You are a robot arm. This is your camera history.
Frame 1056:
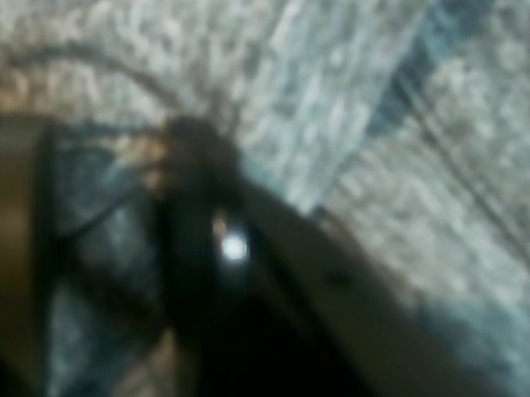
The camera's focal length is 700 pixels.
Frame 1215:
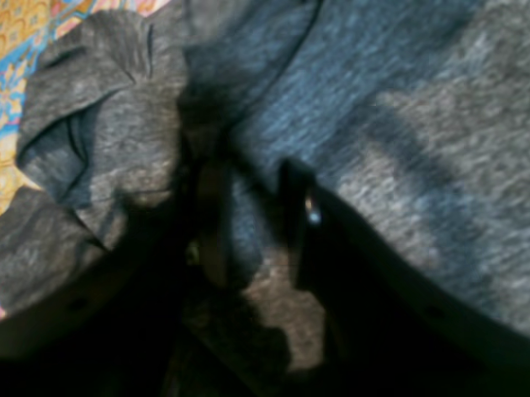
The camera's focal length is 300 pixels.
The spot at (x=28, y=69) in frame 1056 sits 11 cm from the camera.
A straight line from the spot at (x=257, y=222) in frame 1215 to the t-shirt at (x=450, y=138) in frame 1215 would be 7 cm long.
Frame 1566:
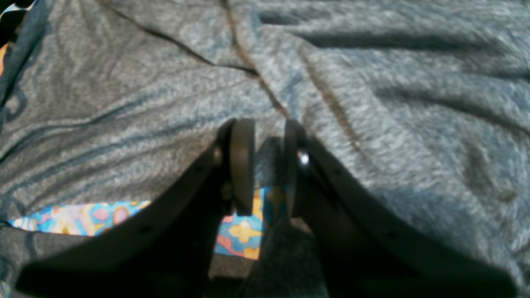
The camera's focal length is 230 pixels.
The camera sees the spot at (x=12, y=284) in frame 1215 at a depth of 13 cm.
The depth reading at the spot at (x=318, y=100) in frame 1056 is 10 cm.
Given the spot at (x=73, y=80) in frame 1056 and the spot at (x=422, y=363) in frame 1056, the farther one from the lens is the spot at (x=73, y=80) in frame 1056.
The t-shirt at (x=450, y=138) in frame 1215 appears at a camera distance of 9 cm.
